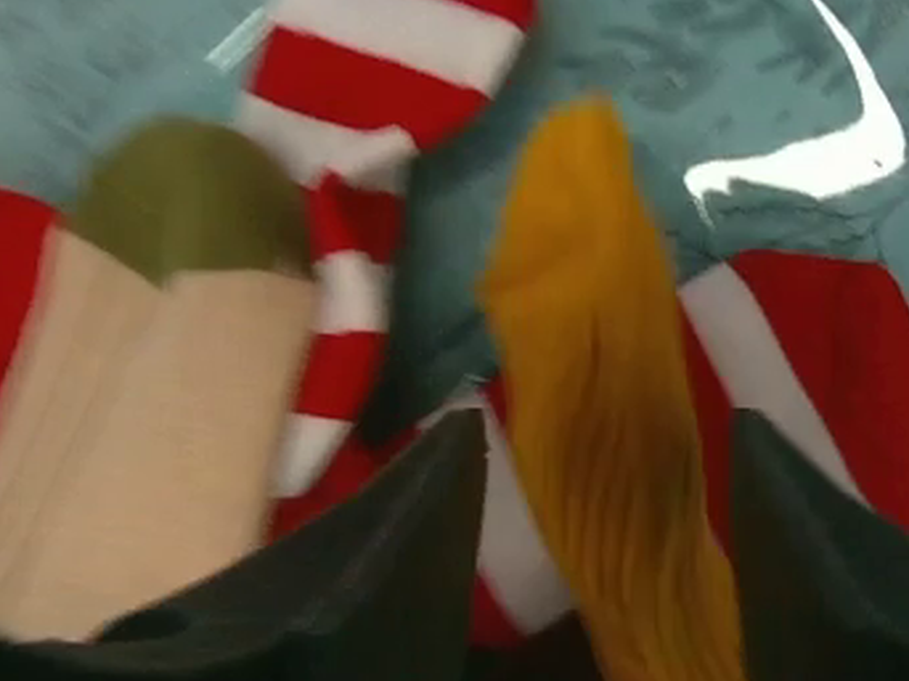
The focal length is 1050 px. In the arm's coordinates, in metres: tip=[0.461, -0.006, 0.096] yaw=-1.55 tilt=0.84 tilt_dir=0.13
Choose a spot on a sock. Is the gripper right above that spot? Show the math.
Sock: at (404, 1)
Spot straight below the gripper: (629, 406)
Offset right in the picture ≈ -0.045 m
Offset up in the picture ≈ 0.075 m
Picture right, in the arm's axes = (cos(yaw), sin(yaw)) = (cos(-1.55), sin(-1.55)) = (0.021, -1.000)
Picture up, in the arm's axes = (-sin(yaw), cos(yaw)) = (1.000, 0.021)
Move = offset right × picture right + offset up × picture up = -0.045 × (0.021, -1.000) + 0.075 × (1.000, 0.021) = (0.074, 0.047) m
New position = tip + move = (0.461, -0.006) + (0.074, 0.047) = (0.535, 0.041) m
Distance to move = √(0.074² + 0.047²) = 0.088 m
Lined up (within 0.02 m)? 0.088 ≥ 0.02, so no
